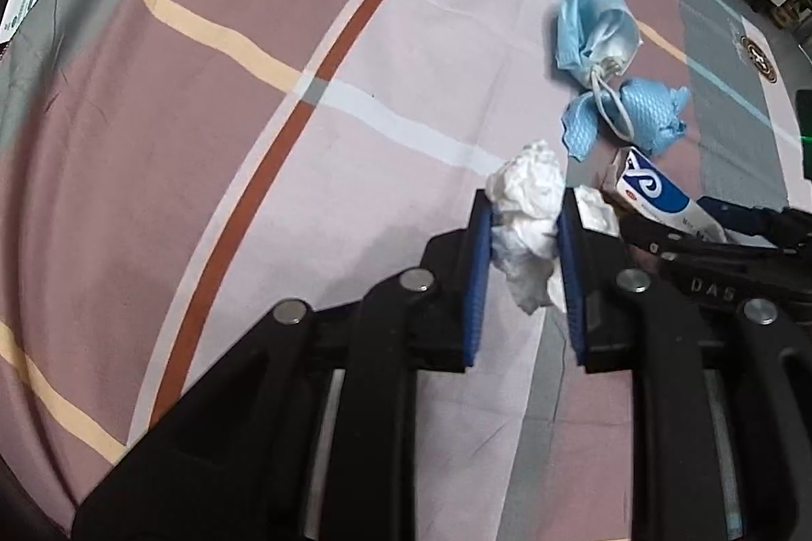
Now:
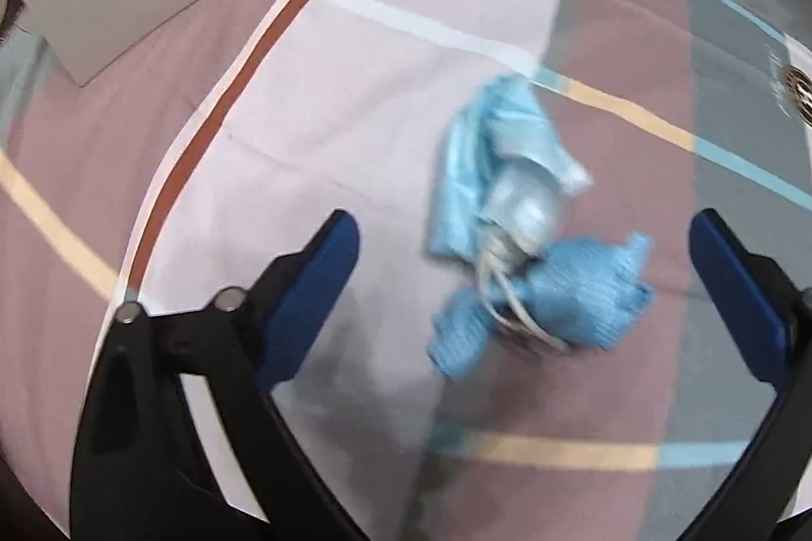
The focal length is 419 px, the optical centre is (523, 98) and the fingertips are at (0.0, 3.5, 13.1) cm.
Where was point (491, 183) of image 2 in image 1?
[591, 33]
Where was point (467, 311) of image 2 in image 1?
[583, 108]
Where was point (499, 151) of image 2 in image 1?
[596, 13]
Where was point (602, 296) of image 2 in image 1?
[663, 114]
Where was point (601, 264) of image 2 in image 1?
[664, 93]
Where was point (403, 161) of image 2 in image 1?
[525, 23]
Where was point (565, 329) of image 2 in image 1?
[640, 131]
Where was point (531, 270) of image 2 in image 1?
[622, 87]
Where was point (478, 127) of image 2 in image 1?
[577, 2]
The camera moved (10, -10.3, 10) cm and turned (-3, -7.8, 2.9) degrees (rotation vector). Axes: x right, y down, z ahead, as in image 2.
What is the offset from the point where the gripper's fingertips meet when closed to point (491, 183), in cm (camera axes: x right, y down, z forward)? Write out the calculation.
In image 1: (591, 33)
Lens distortion: small
Without the rotation = (591, 33) rotated by (3, 7.8, -2.9) degrees = (648, 3)
Shift in y = 3 - 183 = -180 px
Pixels from centre = 3 - 98 = -95 px
Depth = (focal length · move down - pixels from centre · move ahead) / shift = (419 · (-10.3) - (-95) · 10) / (-180) = (-4315.7 - (-950)) / (-180) = -3365.7 / (-180) = 18.7 cm
Right of the camera = (x - centre x) · depth / focal length = (491 - 523) · 18.7 / 419 = -1.4 cm
Down from the camera = (y - centre y) · depth / focal length = (183 - 98) · 18.7 / 419 = 3.8 cm
From the fingertips = (right, down, depth) - fingertips = (-1.4, 3.8, 18.7) - (0.0, 3.5, 13.1) = (-1.4, 0.3, 5.6) cm
Between the fingers? no
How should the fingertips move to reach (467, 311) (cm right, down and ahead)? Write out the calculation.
In image 1: (583, 108)
Lens distortion: too large to triangulate
Depth ≈ 16.4 cm
Right of the camera ≈ -2.5 cm
Down from the camera ≈ 9.3 cm
From the fingertips = (right, down, depth) - fingertips = (-2.5, 9.3, 16.4) - (0.0, 3.5, 13.1) = (-2.5, 5.8, 3.3) cm
Between the fingers? no
